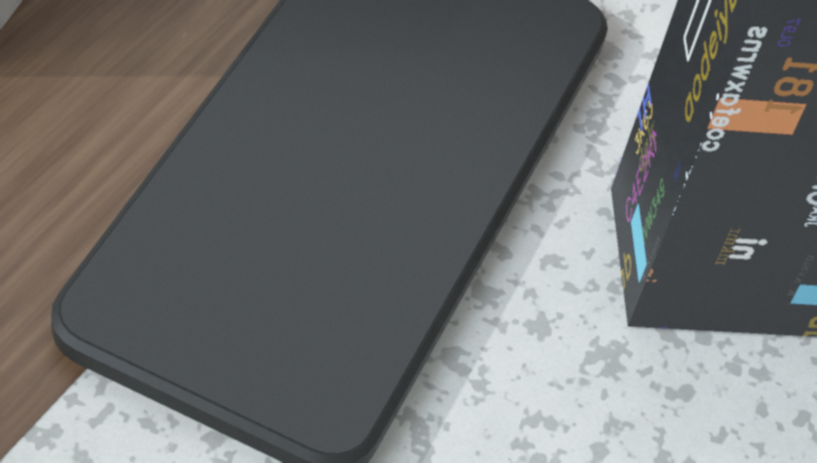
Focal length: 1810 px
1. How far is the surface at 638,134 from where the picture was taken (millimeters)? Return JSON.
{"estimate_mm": 396}
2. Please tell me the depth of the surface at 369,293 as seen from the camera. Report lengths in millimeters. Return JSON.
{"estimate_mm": 382}
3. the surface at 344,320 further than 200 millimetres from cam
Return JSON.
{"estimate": true}
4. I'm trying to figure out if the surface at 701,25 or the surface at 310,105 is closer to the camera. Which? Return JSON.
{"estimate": "surface at 701,25"}
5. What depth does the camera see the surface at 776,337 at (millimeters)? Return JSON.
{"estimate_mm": 400}
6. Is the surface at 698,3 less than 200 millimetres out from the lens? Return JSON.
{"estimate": false}
